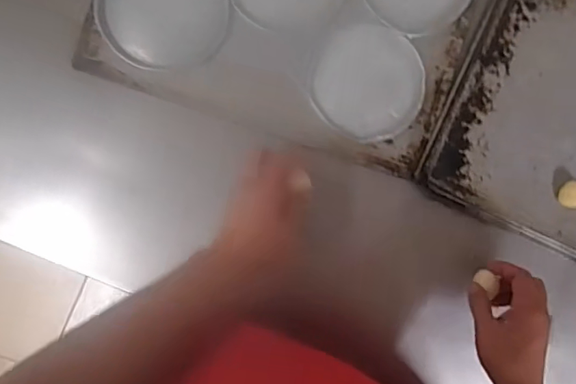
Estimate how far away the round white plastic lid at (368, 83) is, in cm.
63.7
